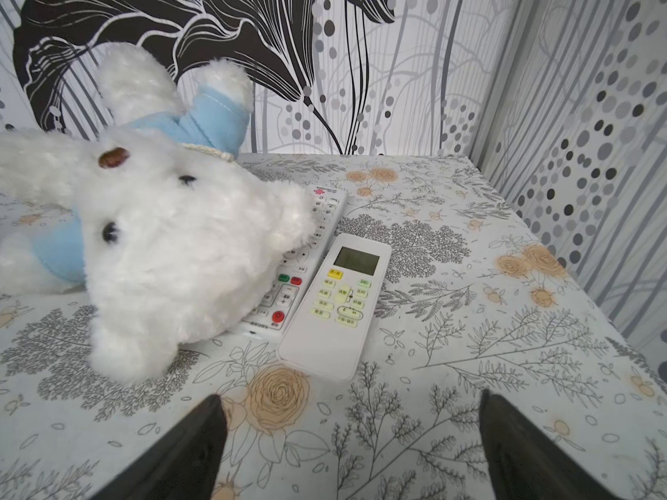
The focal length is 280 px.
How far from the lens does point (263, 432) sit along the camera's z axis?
6.60 inches

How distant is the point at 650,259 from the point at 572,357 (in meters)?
0.139

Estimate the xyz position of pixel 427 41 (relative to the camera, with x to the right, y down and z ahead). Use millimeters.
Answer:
(135, -277, 389)

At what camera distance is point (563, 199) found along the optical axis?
327mm

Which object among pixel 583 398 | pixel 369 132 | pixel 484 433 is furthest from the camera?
pixel 369 132

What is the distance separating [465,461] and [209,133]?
268mm

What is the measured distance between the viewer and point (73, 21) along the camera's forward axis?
374 mm

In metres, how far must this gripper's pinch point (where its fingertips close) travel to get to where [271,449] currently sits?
0.096

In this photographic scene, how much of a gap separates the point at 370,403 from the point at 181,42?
463mm

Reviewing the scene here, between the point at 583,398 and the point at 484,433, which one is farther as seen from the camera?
the point at 583,398

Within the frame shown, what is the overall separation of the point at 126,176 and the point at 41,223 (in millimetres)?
241

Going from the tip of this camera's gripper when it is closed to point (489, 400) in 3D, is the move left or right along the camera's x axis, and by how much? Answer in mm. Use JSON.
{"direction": "right", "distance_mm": 43}

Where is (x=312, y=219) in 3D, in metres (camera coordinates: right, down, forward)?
(-0.014, -0.019, 0.194)

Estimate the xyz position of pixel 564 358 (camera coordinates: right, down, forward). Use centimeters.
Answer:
(17.5, 7.7, 19.8)

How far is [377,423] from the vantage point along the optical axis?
0.558 feet

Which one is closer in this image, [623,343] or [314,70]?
[623,343]

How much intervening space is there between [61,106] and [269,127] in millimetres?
284

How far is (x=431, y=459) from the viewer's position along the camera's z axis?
15.6 cm

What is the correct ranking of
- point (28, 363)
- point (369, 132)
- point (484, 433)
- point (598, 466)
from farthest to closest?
1. point (369, 132)
2. point (28, 363)
3. point (598, 466)
4. point (484, 433)

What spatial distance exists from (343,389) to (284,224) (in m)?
0.107

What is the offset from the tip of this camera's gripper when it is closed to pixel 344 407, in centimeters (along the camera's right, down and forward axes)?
(0.0, 4.2, 8.2)

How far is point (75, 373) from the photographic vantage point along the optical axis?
195 millimetres

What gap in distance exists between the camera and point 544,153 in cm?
35.4

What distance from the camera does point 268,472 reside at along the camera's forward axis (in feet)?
0.505

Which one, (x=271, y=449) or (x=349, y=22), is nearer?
(x=271, y=449)

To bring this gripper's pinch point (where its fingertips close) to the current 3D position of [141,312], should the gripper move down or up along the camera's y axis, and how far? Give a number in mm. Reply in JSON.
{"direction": "up", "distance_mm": 20}

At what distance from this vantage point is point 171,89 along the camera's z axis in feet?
1.004
